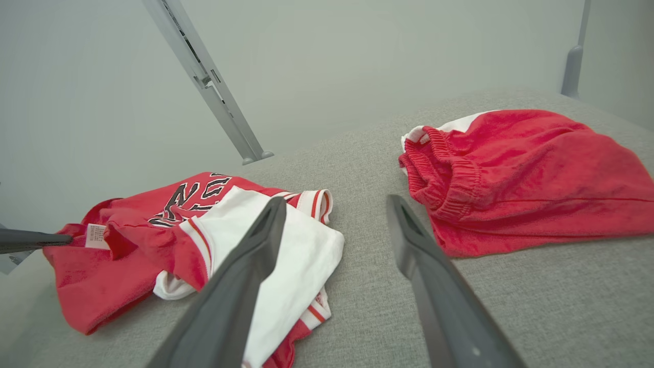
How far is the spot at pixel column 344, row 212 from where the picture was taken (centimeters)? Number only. 26.1
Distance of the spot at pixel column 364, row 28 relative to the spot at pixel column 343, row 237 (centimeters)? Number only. 59.7
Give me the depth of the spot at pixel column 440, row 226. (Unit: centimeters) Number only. 19.6
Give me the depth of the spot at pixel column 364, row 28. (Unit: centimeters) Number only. 62.5
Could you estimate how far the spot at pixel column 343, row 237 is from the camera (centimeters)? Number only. 22.3
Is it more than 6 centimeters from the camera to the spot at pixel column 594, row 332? Yep.
